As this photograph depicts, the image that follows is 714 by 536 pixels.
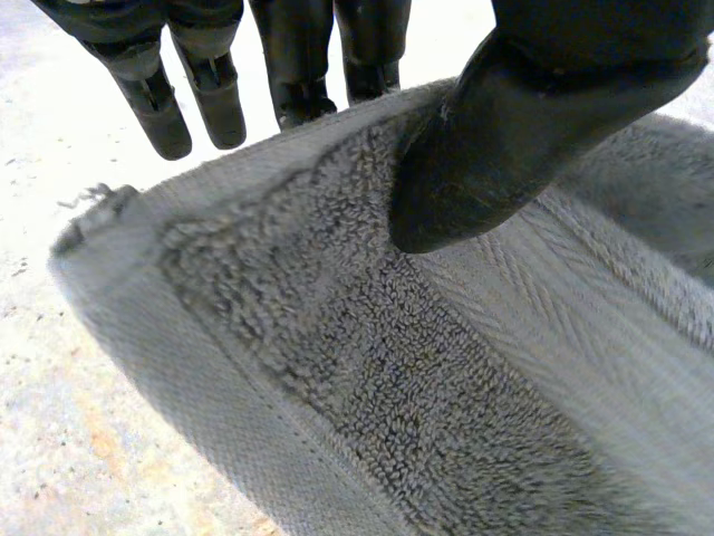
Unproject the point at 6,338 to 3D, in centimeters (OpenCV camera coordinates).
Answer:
(-42.7, 8.1, 52.6)

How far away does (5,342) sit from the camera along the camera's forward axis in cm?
52.4

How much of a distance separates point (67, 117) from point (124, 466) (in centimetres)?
56.3

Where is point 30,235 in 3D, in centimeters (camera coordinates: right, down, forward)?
(-45.1, -5.0, 59.7)

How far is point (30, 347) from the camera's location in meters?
0.524

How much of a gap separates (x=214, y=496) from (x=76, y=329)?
26.9 centimetres

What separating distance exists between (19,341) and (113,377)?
0.417ft

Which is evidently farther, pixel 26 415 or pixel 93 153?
pixel 93 153

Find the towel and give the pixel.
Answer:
[336, 370]

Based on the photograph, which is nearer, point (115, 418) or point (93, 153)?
point (115, 418)

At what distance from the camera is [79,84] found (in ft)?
2.449

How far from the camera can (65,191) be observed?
25.21 inches

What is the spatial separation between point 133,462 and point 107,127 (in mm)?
526

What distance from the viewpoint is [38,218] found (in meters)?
0.611

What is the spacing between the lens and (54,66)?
29.89 inches

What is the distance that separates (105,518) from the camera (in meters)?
0.449

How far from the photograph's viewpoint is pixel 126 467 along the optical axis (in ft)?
1.554
